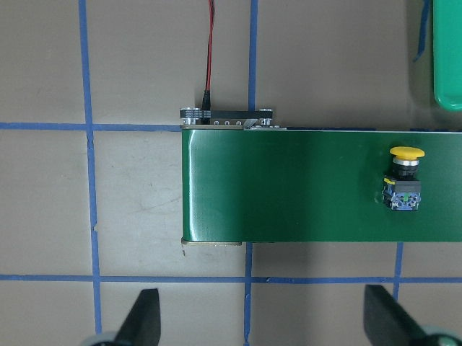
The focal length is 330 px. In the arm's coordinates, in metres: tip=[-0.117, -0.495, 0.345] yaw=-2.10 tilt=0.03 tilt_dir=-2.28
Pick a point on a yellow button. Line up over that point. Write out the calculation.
Yellow button: at (403, 153)
Spot straight below the gripper: (238, 193)
Error right in the image ~ 0.209 m
Error up in the image ~ 0.047 m
Image right, in the arm's axes = (cos(yaw), sin(yaw)) = (cos(-2.10), sin(-2.10)) = (-0.505, -0.863)
Image up, in the arm's axes = (-sin(yaw), cos(yaw)) = (0.863, -0.505)
Move = error right * image right + error up * image up = 0.209 * (-0.505, -0.863) + 0.047 * (0.863, -0.505) = (-0.065, -0.204) m
Target = tip + move = (-0.117, -0.495) + (-0.065, -0.204) = (-0.182, -0.699) m
Length of the move = sqrt((-0.065)**2 + (-0.204)**2) = 0.214 m
Lined up to begin with (within 0.02 m)? 0.214 >= 0.02, so no
